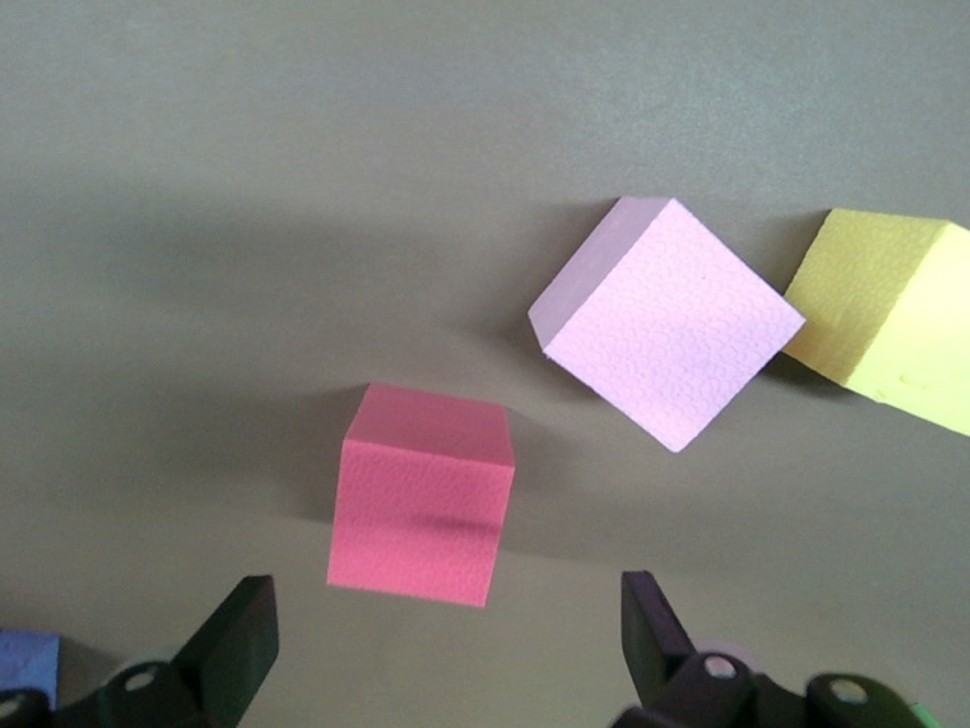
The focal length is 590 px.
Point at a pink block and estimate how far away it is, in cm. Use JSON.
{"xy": [655, 314], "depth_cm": 18.1}
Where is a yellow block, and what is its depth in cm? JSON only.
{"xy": [881, 287], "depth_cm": 19.4}
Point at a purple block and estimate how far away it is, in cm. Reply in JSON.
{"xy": [28, 652], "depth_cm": 27.6}
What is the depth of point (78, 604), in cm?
28.4
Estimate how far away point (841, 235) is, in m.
0.22
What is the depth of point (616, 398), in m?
0.19
